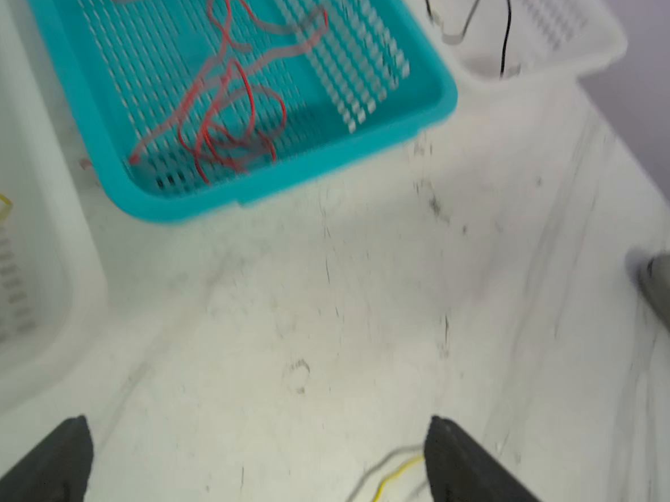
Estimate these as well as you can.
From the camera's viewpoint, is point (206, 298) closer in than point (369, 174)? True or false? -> true
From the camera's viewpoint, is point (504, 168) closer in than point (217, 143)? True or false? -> false
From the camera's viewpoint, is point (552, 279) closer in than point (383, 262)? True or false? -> false
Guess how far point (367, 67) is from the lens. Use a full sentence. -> Point (367, 67) lies at roughly 13.3in from the camera.
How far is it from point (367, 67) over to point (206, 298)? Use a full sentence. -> Between point (367, 67) and point (206, 298), the distance is 9.0in.
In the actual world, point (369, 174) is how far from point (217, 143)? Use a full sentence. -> Going straight from point (369, 174) to point (217, 143) covers 5.9in.
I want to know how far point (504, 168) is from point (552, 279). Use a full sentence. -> Going straight from point (504, 168) to point (552, 279) covers 4.7in.
